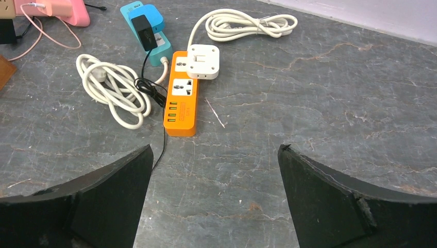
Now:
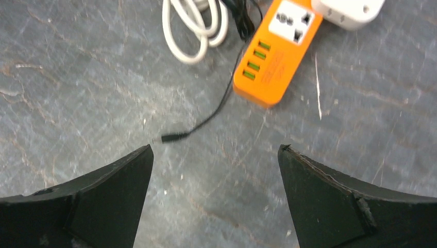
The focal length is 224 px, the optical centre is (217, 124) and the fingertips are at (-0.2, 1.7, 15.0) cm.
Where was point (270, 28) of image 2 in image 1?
[173, 93]
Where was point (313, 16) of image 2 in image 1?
[192, 80]
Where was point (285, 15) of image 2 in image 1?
[178, 85]
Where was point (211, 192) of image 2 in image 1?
[181, 201]
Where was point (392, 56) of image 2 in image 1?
[243, 83]
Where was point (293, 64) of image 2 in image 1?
[192, 105]
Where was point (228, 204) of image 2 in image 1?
[194, 203]
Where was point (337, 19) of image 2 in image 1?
[203, 77]
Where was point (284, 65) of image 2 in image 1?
[188, 107]
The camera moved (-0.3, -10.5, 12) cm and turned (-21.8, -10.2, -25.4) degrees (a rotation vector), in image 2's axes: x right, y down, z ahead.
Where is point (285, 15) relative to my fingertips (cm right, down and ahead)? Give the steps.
Same point in image 1: (178, 85)
Lens distortion: small
With the camera's turn undone = (178, 85) rotated by (21.8, 10.2, 25.4) degrees = (259, -17)
Shift in y = -17 - 15 = -32 px
Pixels from centre = -17 - 124 = -141 px
Depth = (focal length * move down - pixels from centre * move ahead) / shift = (224 * (-10.5) - (-141) * 12) / (-32) = (-2352 - (-1692)) / (-32) = -660 / (-32) = 20.6 cm
Right of the camera: about 6.4 cm
Down from the camera: about -10.2 cm
From the fingertips = (right, down, depth) - fingertips = (6.4, -10.2, 20.6) - (-0.2, 1.7, 15.0) = (6.6, -11.9, 5.6) cm
Would closing now pinch that exact spot? no
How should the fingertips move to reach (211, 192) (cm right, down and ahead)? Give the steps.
Same point in image 1: (181, 201)
Lens distortion: small
With the camera's turn undone = (181, 201) rotated by (21.8, 10.2, 25.4) degrees = (212, 102)
Shift in y = 102 - 192 = -90 px
Pixels from centre = 102 - 124 = -22 px
Depth = (focal length * move down - pixels from centre * move ahead) / shift = (224 * (-10.5) - (-22) * 12) / (-90) = (-2352 - (-264)) / (-90) = -2088 / (-90) = 23.2 cm
Right of the camera = (x - centre x) * depth / focal length = (211 - 217) * 23.2 / 224 = -0.6 cm
Down from the camera = (y - centre y) * depth / focal length = (192 - 124) * 23.2 / 224 = 7.0 cm
From the fingertips = (right, down, depth) - fingertips = (-0.6, 7.0, 23.2) - (-0.2, 1.7, 15.0) = (-0.4, 5.3, 8.2) cm
Would closing now pinch that exact spot? no
